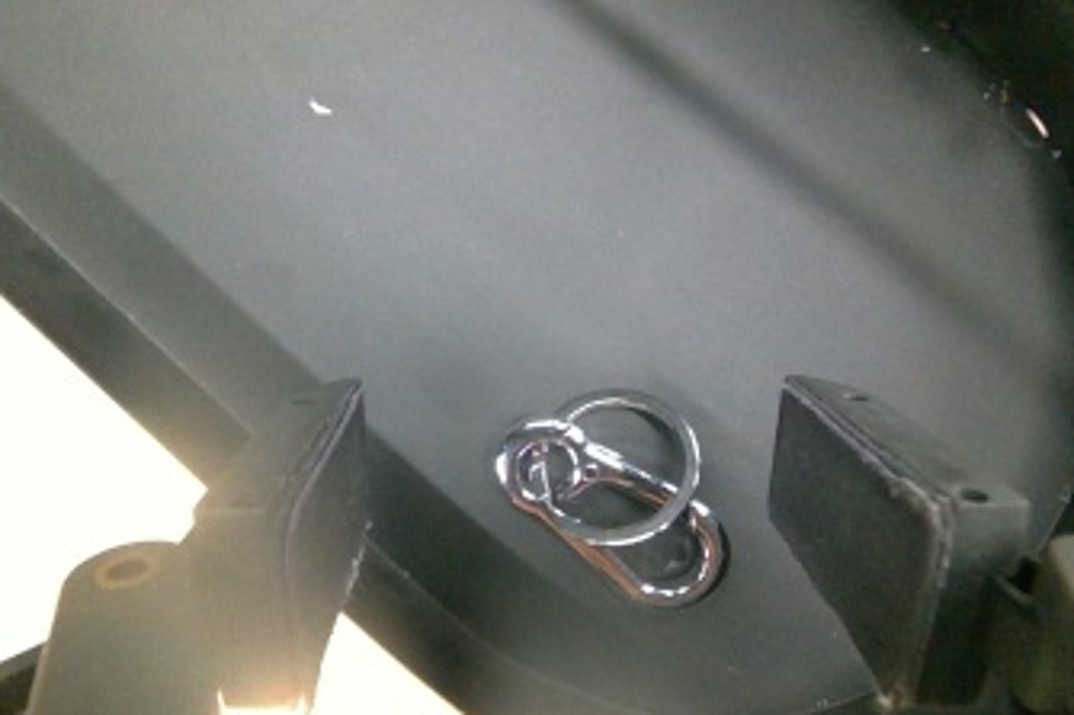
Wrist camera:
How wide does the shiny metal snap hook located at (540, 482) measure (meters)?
A gripper closing on the shiny metal snap hook located at (540, 482) needs an opening of about 0.04 meters.
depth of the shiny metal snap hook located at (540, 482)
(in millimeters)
Relative to the camera, the shiny metal snap hook located at (540, 482) sits at a depth of 136 millimeters.
